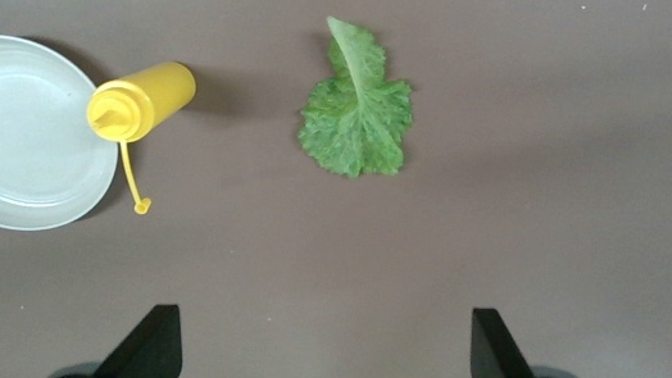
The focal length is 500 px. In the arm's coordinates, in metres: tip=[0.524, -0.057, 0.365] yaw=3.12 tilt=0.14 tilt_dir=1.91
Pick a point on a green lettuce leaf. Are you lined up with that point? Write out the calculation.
Green lettuce leaf: at (355, 114)
Spot straight below the gripper: (332, 116)
Gap right in the picture ≈ 0.023 m
Gap up in the picture ≈ 0.001 m
Picture right, in the arm's axes = (cos(yaw), sin(yaw)) = (cos(3.12), sin(3.12)) = (-1.000, 0.022)
Picture up, in the arm's axes = (-sin(yaw), cos(yaw)) = (-0.022, -1.000)
Move = gap right · picture right + gap up · picture up = 0.023 · (-1.000, 0.022) + 0.001 · (-0.022, -1.000) = (-0.023, 0.000) m
Goal = tip + move = (0.524, -0.057) + (-0.023, 0.000) = (0.501, -0.057) m
Distance to move = √((-0.023)² + 0.000²) = 0.023 m
Lined up (within 0.02 m)? 0.023 ≥ 0.02, so no
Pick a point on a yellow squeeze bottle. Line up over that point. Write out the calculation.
Yellow squeeze bottle: at (127, 105)
Spot straight below the gripper: (332, 116)
Gap right in the picture ≈ -0.146 m
Gap up in the picture ≈ 0.037 m
Picture right, in the arm's axes = (cos(yaw), sin(yaw)) = (cos(3.12), sin(3.12)) = (-1.000, 0.022)
Picture up, in the arm's axes = (-sin(yaw), cos(yaw)) = (-0.022, -1.000)
Move = gap right · picture right + gap up · picture up = -0.146 · (-1.000, 0.022) + 0.037 · (-0.022, -1.000) = (0.145, -0.040) m
Goal = tip + move = (0.524, -0.057) + (0.145, -0.040) = (0.669, -0.097) m
Distance to move = √(0.145² + (-0.040)²) = 0.150 m
Lined up to begin with (within 0.02 m)? 0.150 ≥ 0.02, so no
